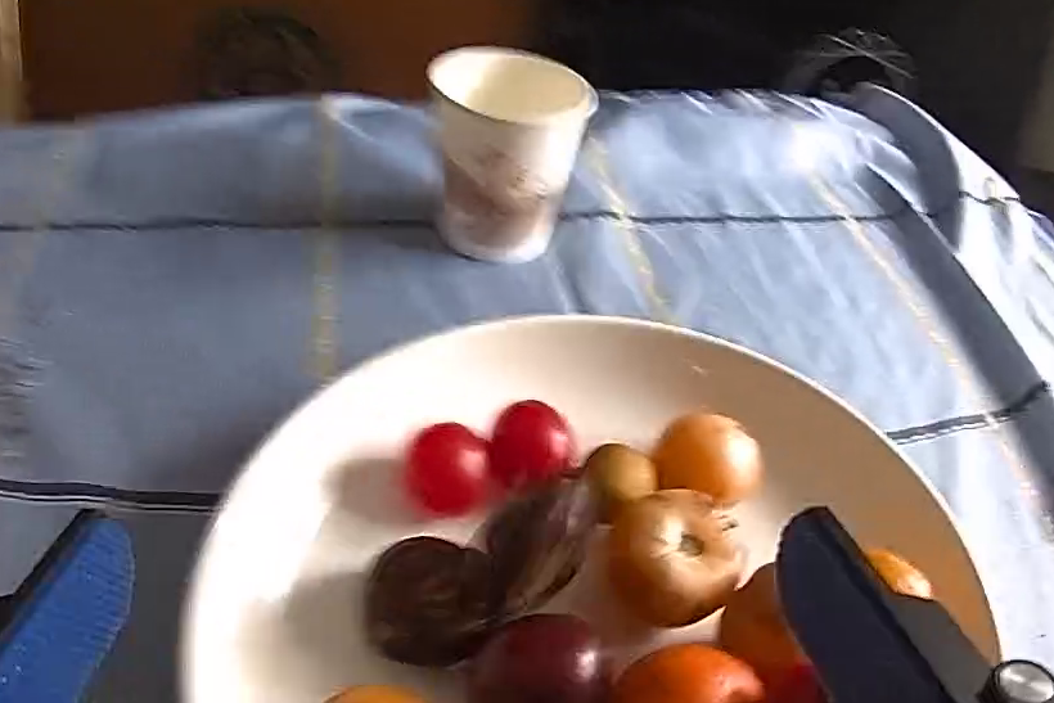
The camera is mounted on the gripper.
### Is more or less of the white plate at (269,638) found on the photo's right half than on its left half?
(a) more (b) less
(b) less

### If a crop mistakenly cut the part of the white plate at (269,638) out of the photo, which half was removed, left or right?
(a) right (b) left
(b) left

